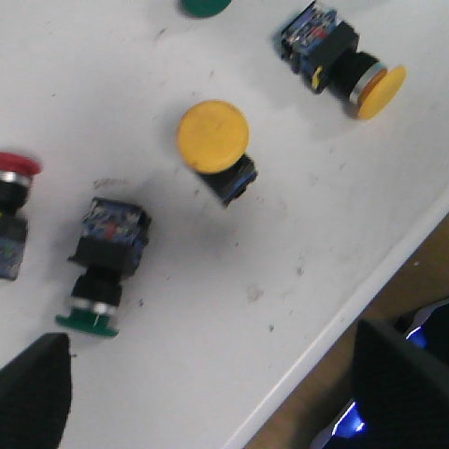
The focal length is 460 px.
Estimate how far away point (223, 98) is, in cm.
29.3
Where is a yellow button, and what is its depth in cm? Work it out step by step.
Location: (214, 133)
Edge pixels: (213, 100), (213, 173)
Size in pixels = 173 − 100 = 73 px
Real size ≈ 3.5 cm
Depth = focal length × real size / size in pixels = 460 × 3.5 / 73 = 22.1 cm
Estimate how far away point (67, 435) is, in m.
0.258
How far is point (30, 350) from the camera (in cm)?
9.2
